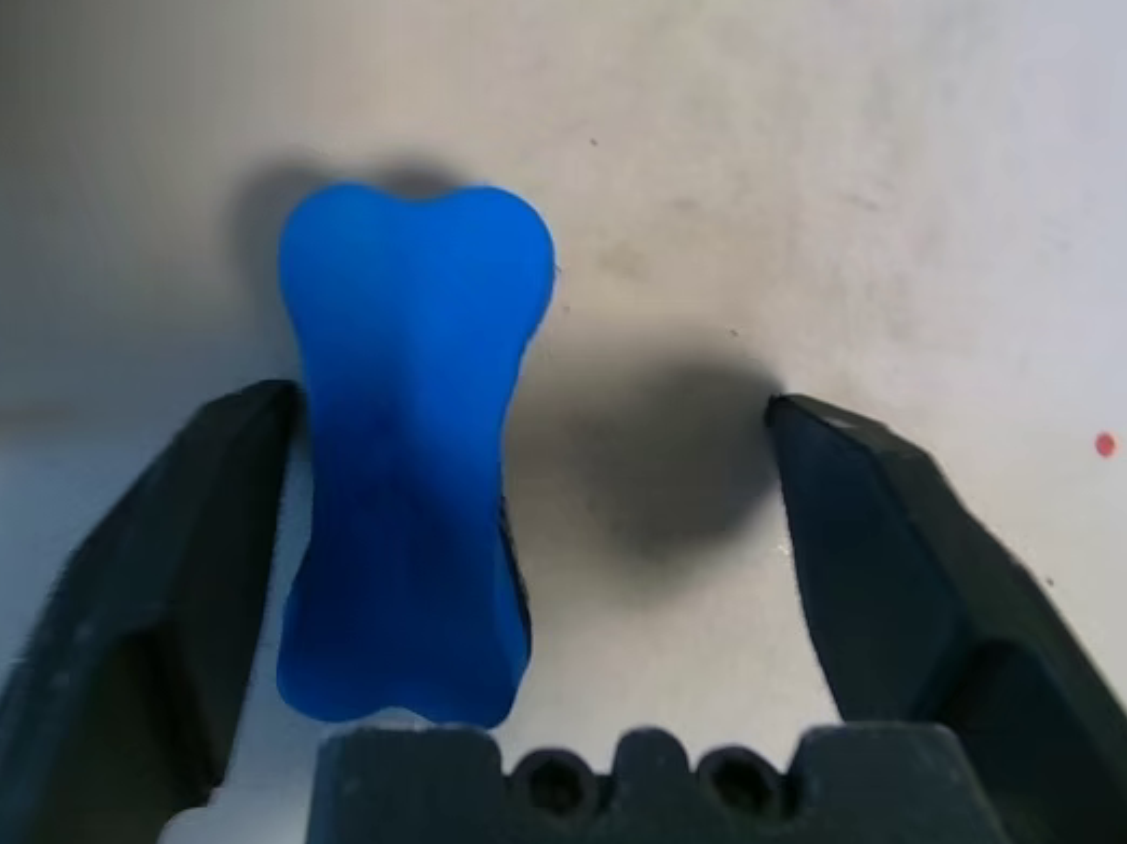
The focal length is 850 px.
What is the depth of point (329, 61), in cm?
12.7
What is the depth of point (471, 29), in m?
0.127
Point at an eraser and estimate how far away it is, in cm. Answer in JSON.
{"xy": [409, 467], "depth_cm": 11.8}
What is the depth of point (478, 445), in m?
0.117
